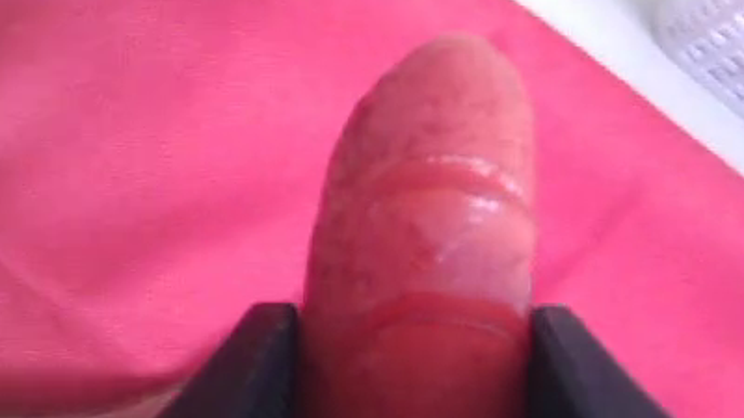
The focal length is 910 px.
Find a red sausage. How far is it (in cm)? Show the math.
Position in the image: (415, 339)
Edges: (304, 316), (526, 320)
Apparent size = √((526 − 304)² + (320 − 316)²) = 222 px
Actual size ≈ 2.5 cm
Depth = focal length × actual size ÷ apparent size = 910 × 2.5 ÷ 222 = 10.2 cm
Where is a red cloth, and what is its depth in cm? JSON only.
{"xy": [101, 28], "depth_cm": 24.8}
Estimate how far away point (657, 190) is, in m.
0.26
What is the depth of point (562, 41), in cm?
25.8
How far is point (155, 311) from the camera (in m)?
0.24
